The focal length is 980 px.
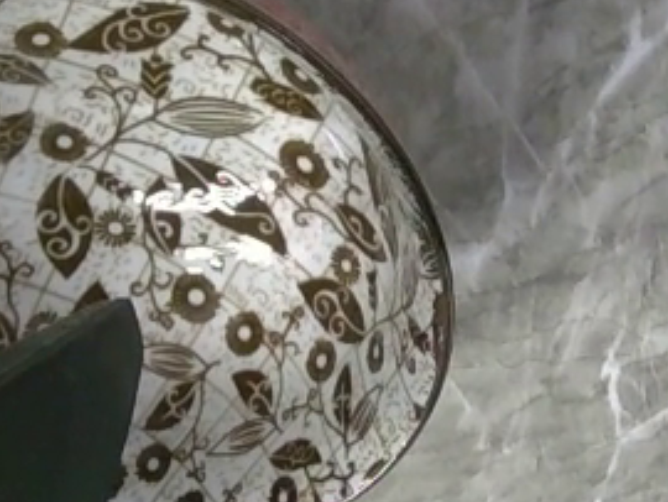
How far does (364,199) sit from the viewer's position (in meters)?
0.185

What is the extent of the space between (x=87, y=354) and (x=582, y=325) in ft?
0.411

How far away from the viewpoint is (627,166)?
198 millimetres

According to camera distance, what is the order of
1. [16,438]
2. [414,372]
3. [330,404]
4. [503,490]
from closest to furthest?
[16,438]
[414,372]
[330,404]
[503,490]

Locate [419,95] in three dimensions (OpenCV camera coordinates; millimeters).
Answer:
(18, -32, 196)

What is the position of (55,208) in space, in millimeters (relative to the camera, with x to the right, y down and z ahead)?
(-57, -9, 207)

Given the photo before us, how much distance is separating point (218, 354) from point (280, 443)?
28 mm

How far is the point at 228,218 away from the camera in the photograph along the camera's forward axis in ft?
0.674

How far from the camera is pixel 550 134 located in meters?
0.197

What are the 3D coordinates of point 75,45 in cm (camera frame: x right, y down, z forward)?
(-4.7, -3.8, 18.4)

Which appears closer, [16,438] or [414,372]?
[16,438]

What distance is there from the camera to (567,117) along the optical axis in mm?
194

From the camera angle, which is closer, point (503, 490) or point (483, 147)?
point (483, 147)

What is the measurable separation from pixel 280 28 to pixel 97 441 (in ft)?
0.205

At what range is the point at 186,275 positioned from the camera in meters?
0.212

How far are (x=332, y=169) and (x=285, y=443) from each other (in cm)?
5.4

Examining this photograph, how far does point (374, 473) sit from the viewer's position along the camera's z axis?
0.174 m

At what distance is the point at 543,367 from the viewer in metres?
0.230

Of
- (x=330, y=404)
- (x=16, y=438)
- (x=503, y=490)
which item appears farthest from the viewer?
(x=503, y=490)

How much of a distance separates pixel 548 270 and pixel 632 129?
0.039 metres

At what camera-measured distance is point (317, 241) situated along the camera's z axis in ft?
0.652

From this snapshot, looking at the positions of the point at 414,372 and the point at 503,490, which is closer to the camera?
the point at 414,372
